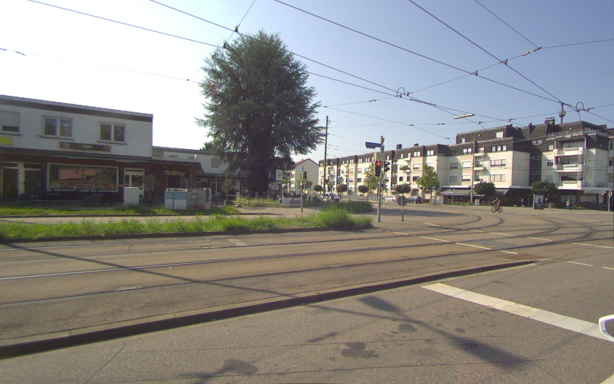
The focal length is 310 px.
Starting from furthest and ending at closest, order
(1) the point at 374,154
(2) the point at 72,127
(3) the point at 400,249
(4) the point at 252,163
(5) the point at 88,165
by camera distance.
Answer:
(4) the point at 252,163
(5) the point at 88,165
(2) the point at 72,127
(1) the point at 374,154
(3) the point at 400,249

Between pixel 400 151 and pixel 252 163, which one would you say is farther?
pixel 400 151

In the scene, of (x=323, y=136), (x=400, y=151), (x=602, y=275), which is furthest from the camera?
(x=400, y=151)

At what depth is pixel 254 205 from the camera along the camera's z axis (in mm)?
25911

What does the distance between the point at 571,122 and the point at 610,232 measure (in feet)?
188

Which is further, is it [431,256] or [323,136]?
[323,136]

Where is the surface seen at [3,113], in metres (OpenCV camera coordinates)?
(-20.23, -5.11, 20.83)

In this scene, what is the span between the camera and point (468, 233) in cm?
1265

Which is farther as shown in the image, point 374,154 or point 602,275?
point 374,154

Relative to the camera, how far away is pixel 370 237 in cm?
1063

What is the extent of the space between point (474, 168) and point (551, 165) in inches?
497

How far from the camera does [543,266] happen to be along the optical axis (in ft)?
23.2

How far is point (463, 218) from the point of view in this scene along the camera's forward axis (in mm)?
20270

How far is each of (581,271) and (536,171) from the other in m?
66.0

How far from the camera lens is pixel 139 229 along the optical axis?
9.68m

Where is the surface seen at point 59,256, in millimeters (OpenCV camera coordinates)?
(-5235, 1253, 6607)

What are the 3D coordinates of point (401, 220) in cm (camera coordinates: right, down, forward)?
(493, 136, 1682)

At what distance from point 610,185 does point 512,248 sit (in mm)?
65227

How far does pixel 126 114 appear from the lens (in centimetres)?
2416

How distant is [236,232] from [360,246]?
4.39m

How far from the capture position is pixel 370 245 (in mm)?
9203

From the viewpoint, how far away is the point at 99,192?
25.2 meters

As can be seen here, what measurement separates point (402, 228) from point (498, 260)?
6.65m
